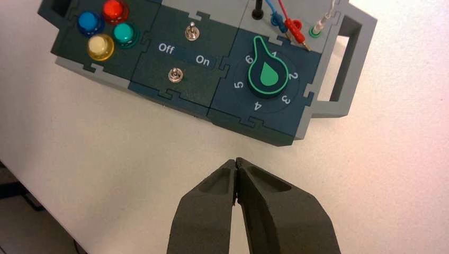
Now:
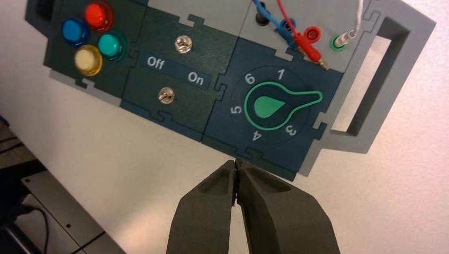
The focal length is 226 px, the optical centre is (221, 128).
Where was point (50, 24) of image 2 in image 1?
[63, 17]
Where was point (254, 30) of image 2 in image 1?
[251, 23]
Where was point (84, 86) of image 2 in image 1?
[93, 70]
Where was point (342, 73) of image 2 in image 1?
[321, 54]
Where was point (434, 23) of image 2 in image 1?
[376, 20]
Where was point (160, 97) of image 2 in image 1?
[169, 76]
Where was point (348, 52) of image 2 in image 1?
[323, 38]
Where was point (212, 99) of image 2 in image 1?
[217, 77]
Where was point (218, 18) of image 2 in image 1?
[221, 14]
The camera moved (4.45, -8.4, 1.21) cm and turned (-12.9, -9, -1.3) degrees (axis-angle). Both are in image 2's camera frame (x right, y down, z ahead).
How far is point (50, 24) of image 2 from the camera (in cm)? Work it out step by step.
Same point in image 1: (63, 17)
Lens distortion: small
Without the rotation = (63, 17) rotated by (12.9, 9, 1.3) degrees = (96, -43)
Disparity in y = -43 - 24 = -67 px
Pixels from centre = -43 - 128 = -171 px
Depth = (focal length * move down - pixels from centre * move ahead) / disparity = (226 * (-8.4) - (-171) * 1.21) / (-67) = (-1898.4 - (-206.91)) / (-67) = -1691.49 / (-67) = 25.2 cm
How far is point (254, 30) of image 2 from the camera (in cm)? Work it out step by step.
Same point in image 1: (251, 23)
Lens distortion: small
Without the rotation = (251, 23) rotated by (12.9, 9, 1.3) degrees = (299, -52)
Disparity in y = -52 - 30 = -82 px
Pixels from centre = -52 - 128 = -180 px
Depth = (focal length * move down - pixels from centre * move ahead) / disparity = (226 * (-8.4) - (-180) * 1.21) / (-82) = (-1898.4 - (-217.8)) / (-82) = -1680.6 / (-82) = 20.5 cm
